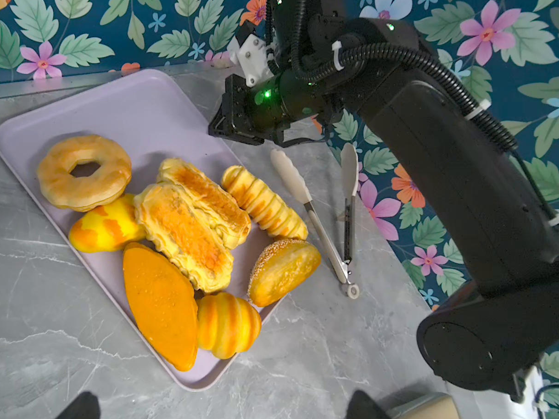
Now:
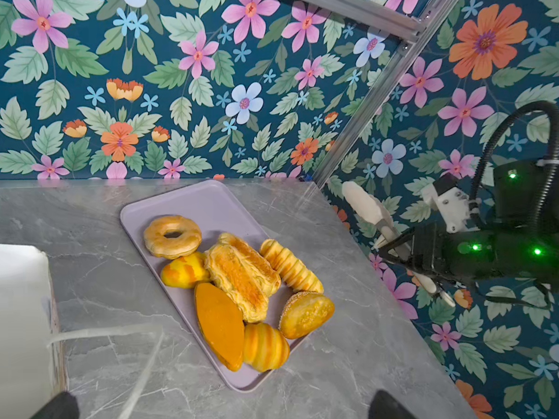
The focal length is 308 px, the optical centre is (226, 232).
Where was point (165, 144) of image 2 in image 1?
[7, 15]
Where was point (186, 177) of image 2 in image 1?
[74, 74]
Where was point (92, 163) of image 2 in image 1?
out of view
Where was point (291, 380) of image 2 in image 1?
[248, 375]
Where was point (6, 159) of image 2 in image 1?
out of view
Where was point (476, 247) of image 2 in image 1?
moved
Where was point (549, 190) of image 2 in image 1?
moved
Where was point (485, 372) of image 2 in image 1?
hidden
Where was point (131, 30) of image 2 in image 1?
out of view
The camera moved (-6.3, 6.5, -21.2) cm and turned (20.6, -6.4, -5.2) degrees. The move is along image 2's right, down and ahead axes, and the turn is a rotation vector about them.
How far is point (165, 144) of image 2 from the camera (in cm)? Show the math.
Same point in image 1: (7, 15)
Lens distortion: small, but non-square pixels can throw off triangulation
Depth: about 65.3 cm
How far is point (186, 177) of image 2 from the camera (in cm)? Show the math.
Same point in image 1: (74, 74)
Lens distortion: small, but non-square pixels can throw off triangulation
Depth: about 74.4 cm
